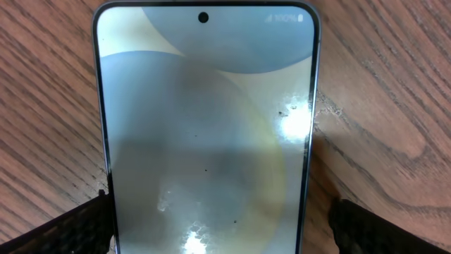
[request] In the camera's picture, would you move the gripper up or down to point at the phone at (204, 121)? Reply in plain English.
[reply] Looks like up.
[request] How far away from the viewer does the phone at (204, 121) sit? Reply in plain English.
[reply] Around 0.08 m.
